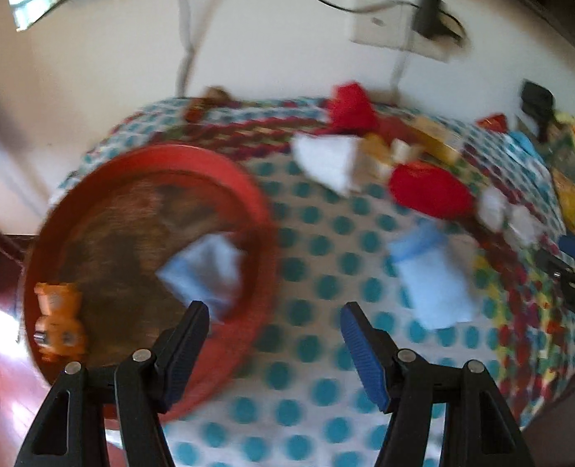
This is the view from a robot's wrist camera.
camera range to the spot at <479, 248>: 24cm
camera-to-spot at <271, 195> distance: 28cm
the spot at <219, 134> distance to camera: 35cm
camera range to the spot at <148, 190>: 29cm
